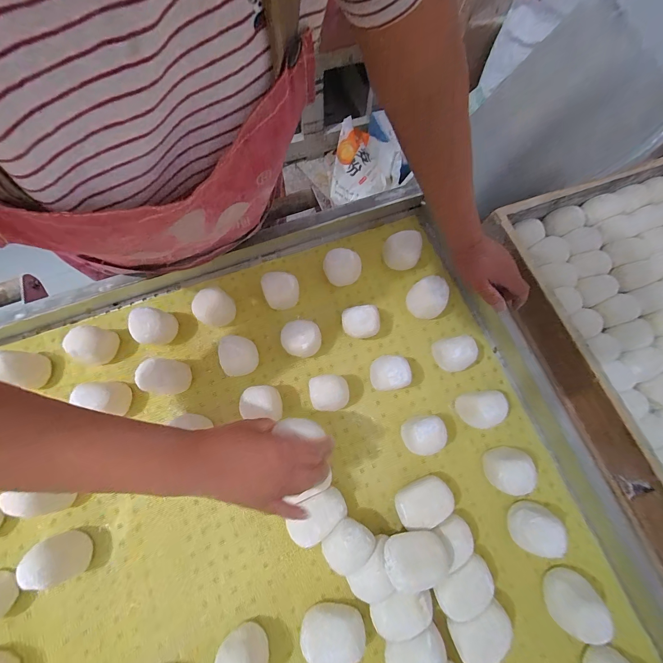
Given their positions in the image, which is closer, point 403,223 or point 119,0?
point 119,0

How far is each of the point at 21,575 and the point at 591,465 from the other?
71.5 centimetres

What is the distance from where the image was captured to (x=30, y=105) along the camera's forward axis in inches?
6.22

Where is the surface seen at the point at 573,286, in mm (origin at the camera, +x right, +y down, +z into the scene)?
(463, -86, 567)

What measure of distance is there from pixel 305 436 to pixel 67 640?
40.0cm

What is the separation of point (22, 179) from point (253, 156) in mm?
160

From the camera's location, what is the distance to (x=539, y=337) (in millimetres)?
546

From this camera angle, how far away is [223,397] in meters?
0.45

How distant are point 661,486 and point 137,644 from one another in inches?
28.74

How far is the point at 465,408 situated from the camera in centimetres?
43.4

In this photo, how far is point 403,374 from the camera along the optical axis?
1.345 ft

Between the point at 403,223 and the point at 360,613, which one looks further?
the point at 403,223

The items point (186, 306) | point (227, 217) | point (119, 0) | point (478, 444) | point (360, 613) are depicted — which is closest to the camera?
point (119, 0)

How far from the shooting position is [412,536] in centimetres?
35.4

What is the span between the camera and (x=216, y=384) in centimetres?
45.9

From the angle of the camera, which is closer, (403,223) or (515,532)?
(515,532)

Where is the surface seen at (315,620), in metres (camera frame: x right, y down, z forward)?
(-0.020, 0.346, 0.354)

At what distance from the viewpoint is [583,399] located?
19.80 inches

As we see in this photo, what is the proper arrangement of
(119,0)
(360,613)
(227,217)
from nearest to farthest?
(119,0) → (227,217) → (360,613)

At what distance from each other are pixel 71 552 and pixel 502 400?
0.59 m

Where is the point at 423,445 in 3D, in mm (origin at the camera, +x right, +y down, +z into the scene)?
(121, 151, 391)

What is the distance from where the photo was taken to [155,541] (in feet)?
1.30

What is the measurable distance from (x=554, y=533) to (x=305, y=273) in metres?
0.50
